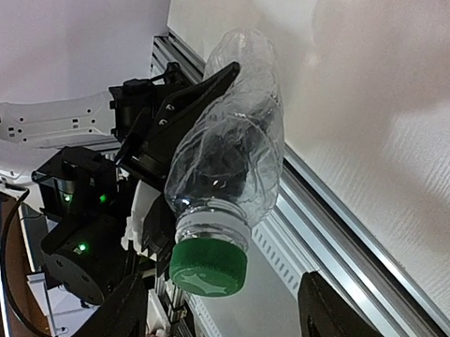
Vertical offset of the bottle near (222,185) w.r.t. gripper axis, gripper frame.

0.1 inches up

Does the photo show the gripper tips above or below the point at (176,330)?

above

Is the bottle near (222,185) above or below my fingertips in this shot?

above

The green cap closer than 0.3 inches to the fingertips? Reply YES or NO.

NO

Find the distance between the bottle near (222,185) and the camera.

approximately 5.6 inches

